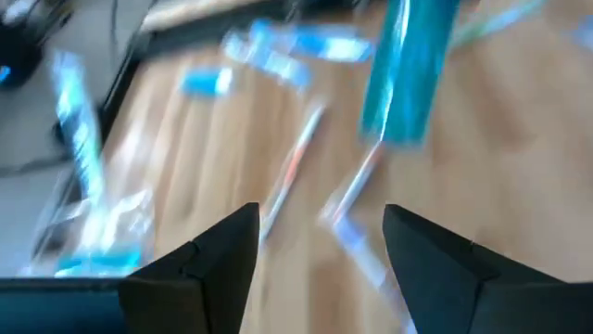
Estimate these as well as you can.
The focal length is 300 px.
### Camera-to-surface at (x=250, y=237) range? In inches, please. Use a full sentence.
The distance between the camera and the surface at (x=250, y=237) comes out to 3.3 inches.

### How far back from the lens is the surface at (x=320, y=317)? In inches, please. Use a full sentence.
Looking through the camera, the surface at (x=320, y=317) is about 10.0 inches away.

### Report the depth value at the surface at (x=384, y=159). In inches, please. Use a full sentence.
Measured from the camera, the surface at (x=384, y=159) is 12.5 inches away.

### Checking: how far is the surface at (x=505, y=49) from my camera right now? In inches, please. Use a full sentence.
From the lens, the surface at (x=505, y=49) is about 13.6 inches away.

